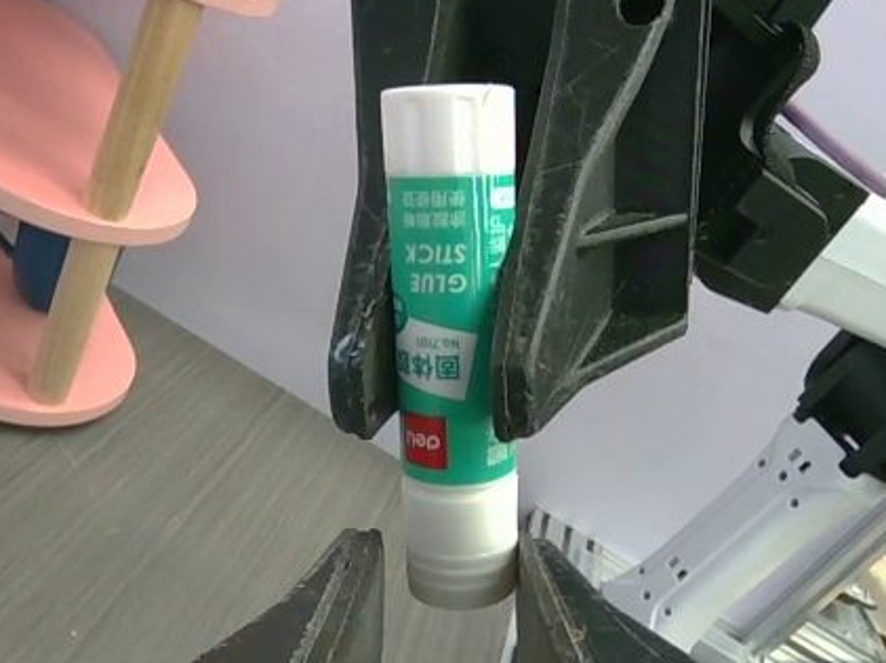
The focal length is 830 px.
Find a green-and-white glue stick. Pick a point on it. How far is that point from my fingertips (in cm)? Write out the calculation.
Where the fingertips would meet: pixel (448, 549), depth ≈ 14.9 cm
Green-and-white glue stick: pixel (449, 297), depth ≈ 12.1 cm
Forward = object depth - fingertip depth = 12.1 - 14.9 = -2.8 cm
Right of the fingertips ≈ 0.1 cm
Down from the fingertips ≈ -4.0 cm
Straight-line distance = √(forward² + right² + down²) = √((-2.8)² + 0.1² + (-4.0)²) = 4.9 cm
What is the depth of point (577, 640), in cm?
9.2
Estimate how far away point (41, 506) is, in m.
0.587
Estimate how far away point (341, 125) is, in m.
0.746
